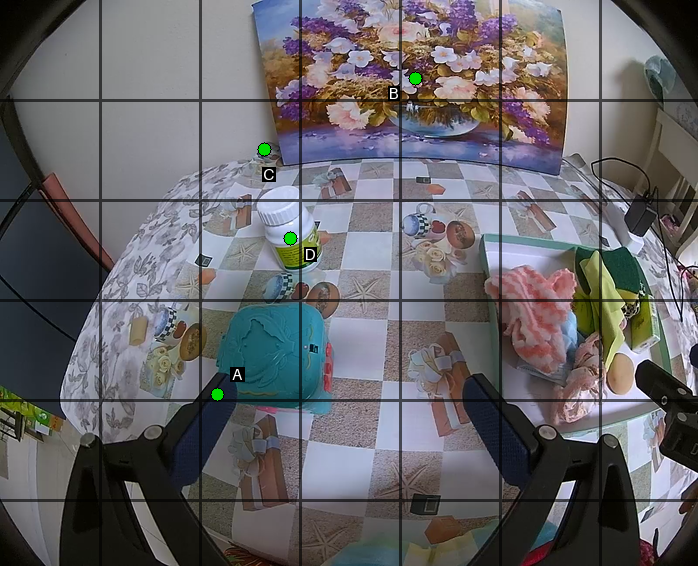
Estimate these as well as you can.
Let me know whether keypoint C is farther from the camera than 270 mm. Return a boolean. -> true
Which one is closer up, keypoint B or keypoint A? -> keypoint A
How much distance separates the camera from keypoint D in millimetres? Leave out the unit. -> 280
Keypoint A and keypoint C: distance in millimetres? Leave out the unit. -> 605
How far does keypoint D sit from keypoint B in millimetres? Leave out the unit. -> 378
